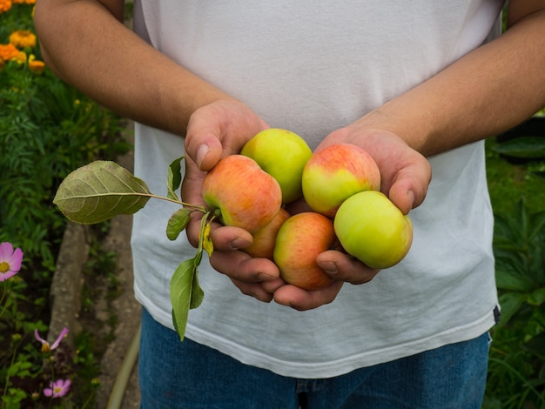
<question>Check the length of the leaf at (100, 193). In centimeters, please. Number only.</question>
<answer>7.8</answer>
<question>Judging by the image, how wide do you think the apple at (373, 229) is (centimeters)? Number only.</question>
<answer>6.7</answer>
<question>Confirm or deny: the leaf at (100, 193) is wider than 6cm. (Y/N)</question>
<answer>N</answer>
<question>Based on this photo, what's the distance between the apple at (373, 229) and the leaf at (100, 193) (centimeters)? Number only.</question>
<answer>22.6</answer>
